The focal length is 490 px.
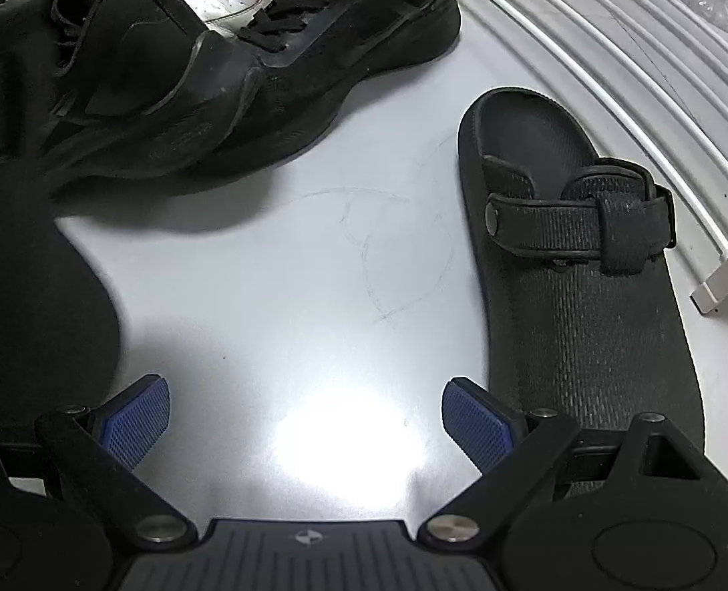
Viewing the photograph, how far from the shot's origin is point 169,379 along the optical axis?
26.6 centimetres

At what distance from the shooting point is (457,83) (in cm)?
37.8

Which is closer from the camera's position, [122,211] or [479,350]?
[479,350]

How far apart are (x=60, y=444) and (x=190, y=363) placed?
0.206m

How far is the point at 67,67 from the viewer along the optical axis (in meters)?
0.200

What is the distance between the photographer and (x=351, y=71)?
333 millimetres

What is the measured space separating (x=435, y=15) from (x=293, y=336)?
280 millimetres

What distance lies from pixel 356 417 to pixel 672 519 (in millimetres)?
205

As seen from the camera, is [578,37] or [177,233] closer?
[177,233]

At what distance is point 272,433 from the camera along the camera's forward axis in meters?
0.252

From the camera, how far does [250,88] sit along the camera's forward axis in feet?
0.805

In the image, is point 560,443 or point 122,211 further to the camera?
point 122,211

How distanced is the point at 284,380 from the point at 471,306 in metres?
0.112

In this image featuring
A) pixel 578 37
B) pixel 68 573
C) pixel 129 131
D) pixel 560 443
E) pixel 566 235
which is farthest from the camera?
pixel 578 37

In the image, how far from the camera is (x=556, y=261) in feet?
0.656

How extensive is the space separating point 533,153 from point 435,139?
0.251 ft

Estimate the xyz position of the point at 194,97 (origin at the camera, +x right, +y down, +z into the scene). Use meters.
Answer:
(-0.086, -0.103, 0.232)

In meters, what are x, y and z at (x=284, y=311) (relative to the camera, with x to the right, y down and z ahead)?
(-0.046, 0.010, 0.284)

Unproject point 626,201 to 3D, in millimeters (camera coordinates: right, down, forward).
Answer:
(112, -38, 187)

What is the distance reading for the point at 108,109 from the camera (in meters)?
0.222

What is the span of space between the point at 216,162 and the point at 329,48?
108mm

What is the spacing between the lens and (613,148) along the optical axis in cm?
34.5

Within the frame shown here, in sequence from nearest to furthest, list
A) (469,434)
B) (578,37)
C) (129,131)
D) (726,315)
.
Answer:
1. (469,434)
2. (129,131)
3. (726,315)
4. (578,37)
